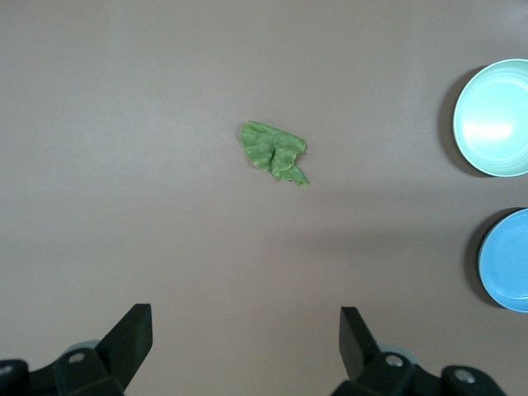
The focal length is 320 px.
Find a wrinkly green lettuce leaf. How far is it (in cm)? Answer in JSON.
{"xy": [270, 148], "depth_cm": 56.5}
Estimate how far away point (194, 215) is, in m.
0.58
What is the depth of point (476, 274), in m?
0.60
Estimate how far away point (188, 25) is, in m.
0.55
